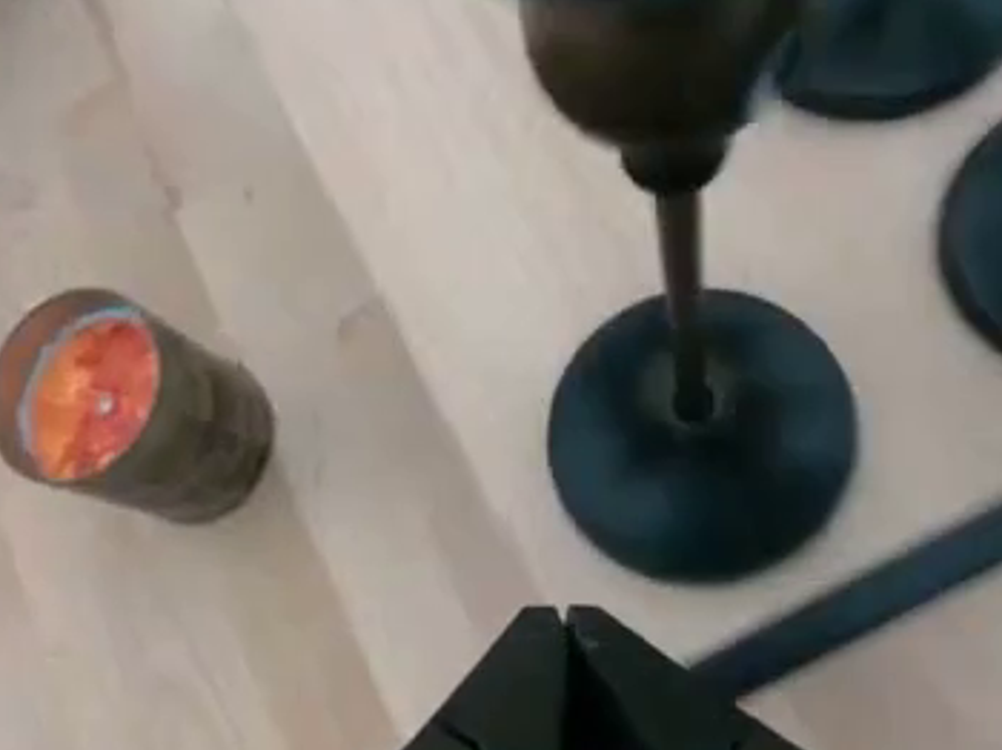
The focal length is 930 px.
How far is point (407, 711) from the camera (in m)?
0.37
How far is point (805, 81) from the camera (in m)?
0.22
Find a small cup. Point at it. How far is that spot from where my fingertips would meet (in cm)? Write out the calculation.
Where the fingertips would meet: pixel (555, 639), depth ≈ 10.9 cm
Small cup: pixel (184, 468), depth ≈ 36.1 cm
Ahead = object depth − fingertip depth = 36.1 − 10.9 = 25.2 cm
Right of the fingertips ≈ -12.1 cm
Down from the fingertips ≈ -2.4 cm
Distance = √(ahead² + right² + down²) = √(25.2² + (-12.1)² + (-2.4)²) = 28.1 cm
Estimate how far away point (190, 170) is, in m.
0.45
